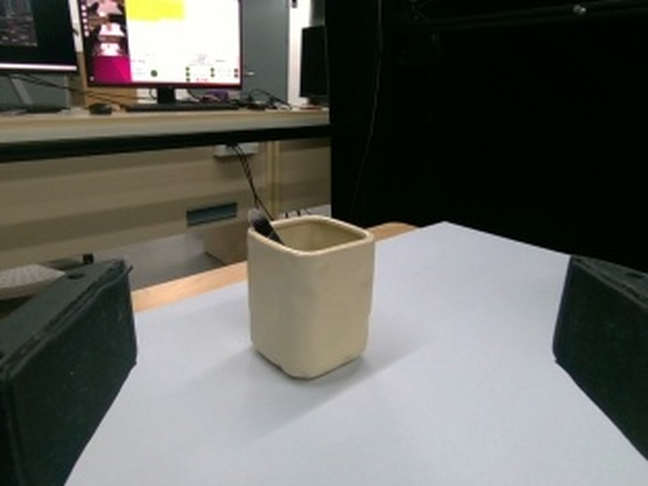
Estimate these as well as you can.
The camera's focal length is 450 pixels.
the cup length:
13.6 cm
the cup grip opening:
9.5 cm
